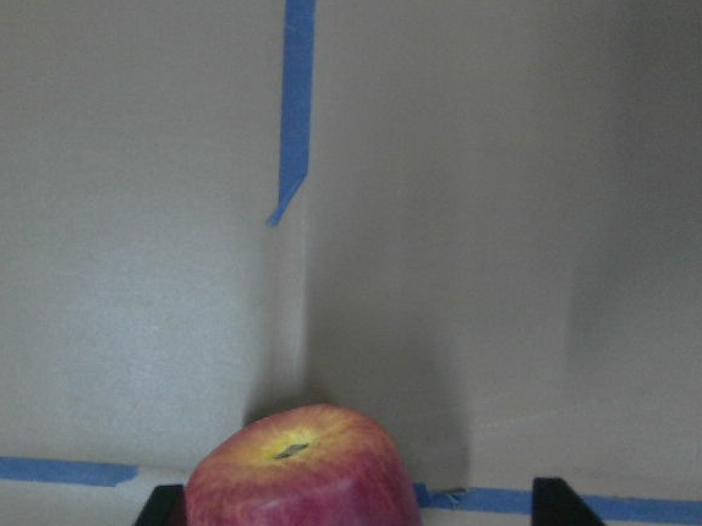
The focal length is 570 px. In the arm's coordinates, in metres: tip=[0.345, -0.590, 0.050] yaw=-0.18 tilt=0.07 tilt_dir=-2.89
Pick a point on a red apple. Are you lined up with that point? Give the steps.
Red apple: pixel (303, 497)
Spot straight below the gripper: (356, 497)
Gap right in the image ~ -0.014 m
Gap up in the image ~ 0.004 m
Image right, in the arm's axes = (cos(yaw), sin(yaw)) = (cos(-0.18), sin(-0.18)) = (0.984, -0.179)
Image up, in the arm's axes = (-sin(yaw), cos(yaw)) = (0.179, 0.984)
Move = gap right * image right + gap up * image up = -0.014 * (0.984, -0.179) + 0.004 * (0.179, 0.984) = (-0.013, 0.006) m
Target = tip + move = (0.345, -0.590) + (-0.013, 0.006) = (0.332, -0.584) m
Distance to move = sqrt((-0.013)**2 + 0.006**2) = 0.014 m
Lined up (within 0.02 m)? 0.014 < 0.02, so yes
